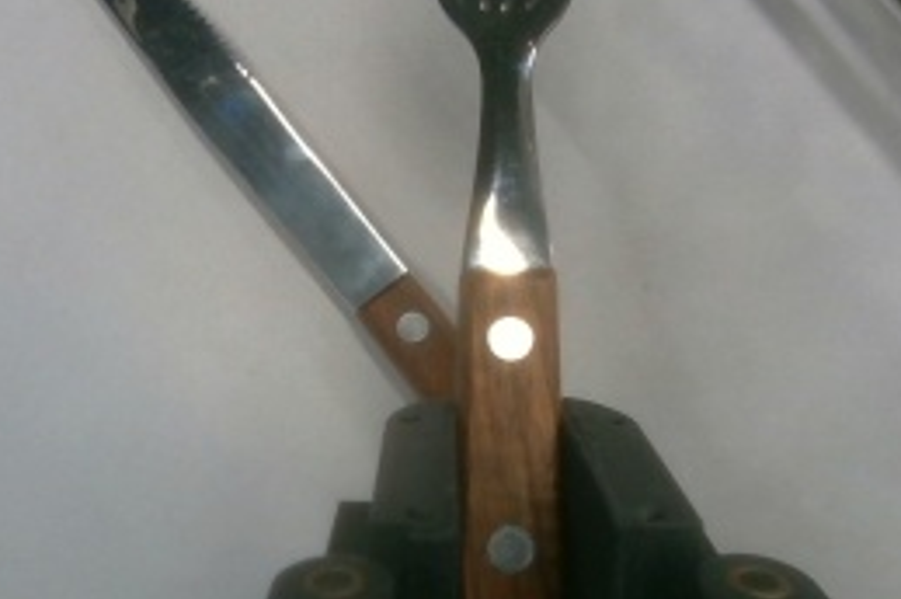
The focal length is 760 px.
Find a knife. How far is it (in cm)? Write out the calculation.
Location: (276, 154)
Edges: (259, 203), (316, 158)
Span in pixels = √((316 − 259)² + (203 − 158)²) = 73 px
Physical span ≈ 1.5 cm
Depth = focal length × physical span ÷ span in pixels = 760 × 1.5 ÷ 73 = 15.6 cm
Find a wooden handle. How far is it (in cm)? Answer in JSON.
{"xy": [509, 513], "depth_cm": 8.2}
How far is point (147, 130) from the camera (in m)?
0.155
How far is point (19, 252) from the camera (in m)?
0.152
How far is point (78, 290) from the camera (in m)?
0.151
